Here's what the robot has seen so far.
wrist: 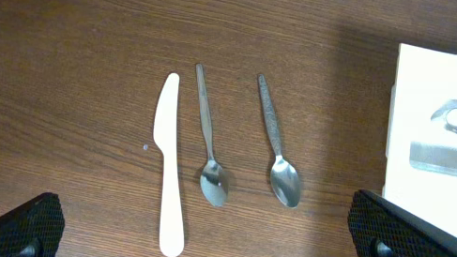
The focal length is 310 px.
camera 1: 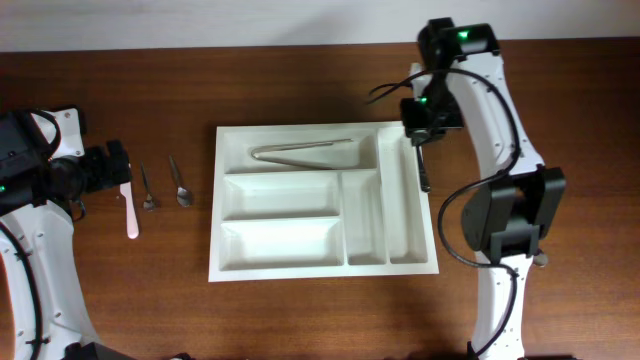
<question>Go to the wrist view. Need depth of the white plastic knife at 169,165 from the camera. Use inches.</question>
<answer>12</answer>
